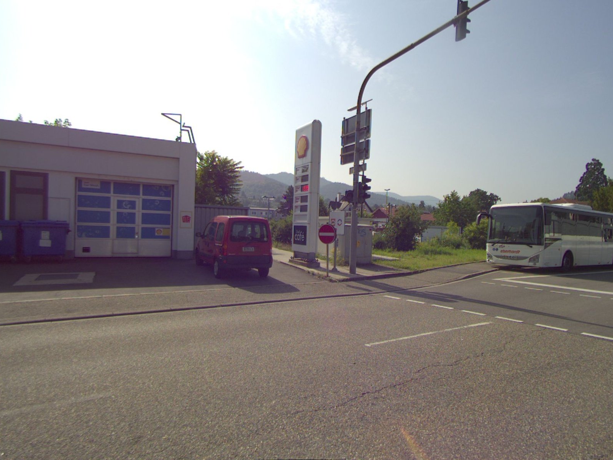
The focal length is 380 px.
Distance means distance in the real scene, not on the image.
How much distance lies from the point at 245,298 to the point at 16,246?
8.54m

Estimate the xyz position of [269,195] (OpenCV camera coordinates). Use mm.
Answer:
(-3752, -3429, 38680)

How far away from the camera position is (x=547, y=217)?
16.1 m

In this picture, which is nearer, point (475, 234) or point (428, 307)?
point (428, 307)

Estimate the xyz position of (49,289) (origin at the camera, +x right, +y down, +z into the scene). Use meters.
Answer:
(-5.78, 1.30, 8.43)

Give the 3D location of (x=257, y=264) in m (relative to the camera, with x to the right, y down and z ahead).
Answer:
(-1.43, 0.96, 10.90)

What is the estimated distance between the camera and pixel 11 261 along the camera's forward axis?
11621 mm

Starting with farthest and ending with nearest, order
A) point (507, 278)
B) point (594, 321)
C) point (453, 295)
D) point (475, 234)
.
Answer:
point (475, 234), point (507, 278), point (453, 295), point (594, 321)

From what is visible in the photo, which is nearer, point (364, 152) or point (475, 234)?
point (364, 152)

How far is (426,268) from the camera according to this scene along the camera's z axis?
14.7m

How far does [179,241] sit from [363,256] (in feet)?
23.9

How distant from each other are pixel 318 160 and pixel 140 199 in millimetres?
7004

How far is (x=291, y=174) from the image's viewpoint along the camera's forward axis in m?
14.6

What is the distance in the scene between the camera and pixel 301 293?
9119 millimetres

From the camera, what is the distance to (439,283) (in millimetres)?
11607

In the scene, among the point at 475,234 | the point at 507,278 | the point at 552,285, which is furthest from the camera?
the point at 475,234

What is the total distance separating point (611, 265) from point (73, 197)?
2553 cm

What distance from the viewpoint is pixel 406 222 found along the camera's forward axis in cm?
2410

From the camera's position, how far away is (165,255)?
14973 millimetres

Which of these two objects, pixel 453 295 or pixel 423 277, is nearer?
pixel 453 295

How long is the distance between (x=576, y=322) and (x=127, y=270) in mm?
11163

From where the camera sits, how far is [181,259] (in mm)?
14185

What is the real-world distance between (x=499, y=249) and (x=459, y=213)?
39.7 m
